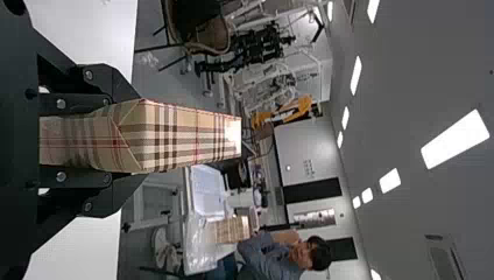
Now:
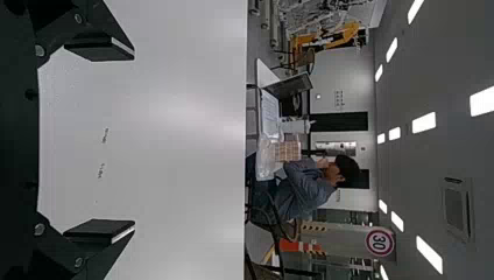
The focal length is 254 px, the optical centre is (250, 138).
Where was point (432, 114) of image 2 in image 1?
[395, 171]
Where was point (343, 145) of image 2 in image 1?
[321, 214]
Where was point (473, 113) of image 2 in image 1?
[429, 166]
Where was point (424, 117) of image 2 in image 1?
[388, 174]
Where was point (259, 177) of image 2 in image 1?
[188, 270]
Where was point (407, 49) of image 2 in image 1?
[356, 116]
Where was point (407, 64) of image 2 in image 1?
[361, 128]
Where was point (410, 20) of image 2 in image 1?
[353, 92]
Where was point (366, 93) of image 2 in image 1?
[333, 160]
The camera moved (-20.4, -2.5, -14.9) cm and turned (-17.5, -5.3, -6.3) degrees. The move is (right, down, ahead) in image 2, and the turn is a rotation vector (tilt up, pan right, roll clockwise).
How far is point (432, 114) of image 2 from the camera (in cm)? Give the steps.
In image 1: (395, 171)
Lens distortion: small
Corrected for the turn = (395, 171) rotated by (17.5, 5.3, 6.3) degrees = (427, 111)
Shift in x = 427 - 432 = -5 px, too small to triangulate
Depth by eye ≈ 433.3 cm
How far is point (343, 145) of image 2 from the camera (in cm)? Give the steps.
In image 1: (321, 214)
Lens distortion: small
Corrected for the turn = (321, 214) rotated by (17.5, 5.3, 6.3) degrees = (339, 144)
Shift in x = 339 - 343 = -4 px, too small to triangulate
Depth by eye ≈ 796.6 cm
